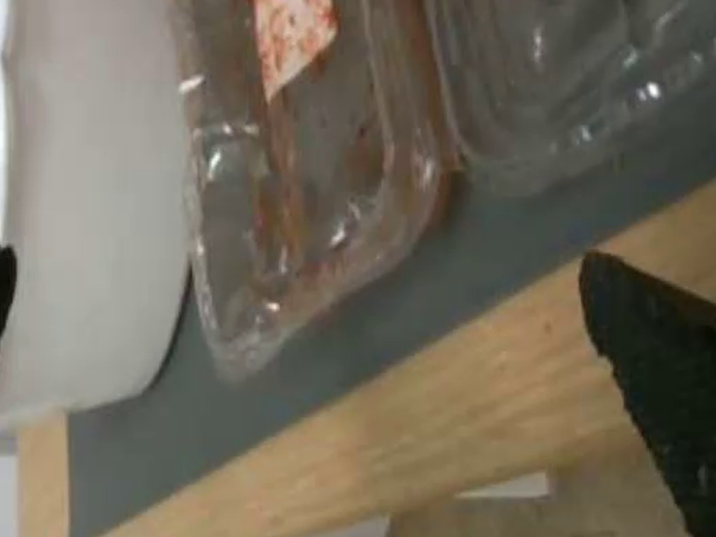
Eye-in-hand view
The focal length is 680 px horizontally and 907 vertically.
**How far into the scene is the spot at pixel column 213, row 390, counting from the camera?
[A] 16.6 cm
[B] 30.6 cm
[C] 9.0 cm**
B

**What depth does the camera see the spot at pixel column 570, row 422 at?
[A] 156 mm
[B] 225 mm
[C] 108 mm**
A

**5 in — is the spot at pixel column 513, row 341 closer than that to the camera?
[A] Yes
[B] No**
B

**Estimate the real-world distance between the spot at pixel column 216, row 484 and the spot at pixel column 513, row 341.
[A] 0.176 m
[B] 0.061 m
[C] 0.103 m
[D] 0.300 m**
A

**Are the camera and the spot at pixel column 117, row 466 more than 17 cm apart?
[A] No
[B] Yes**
B

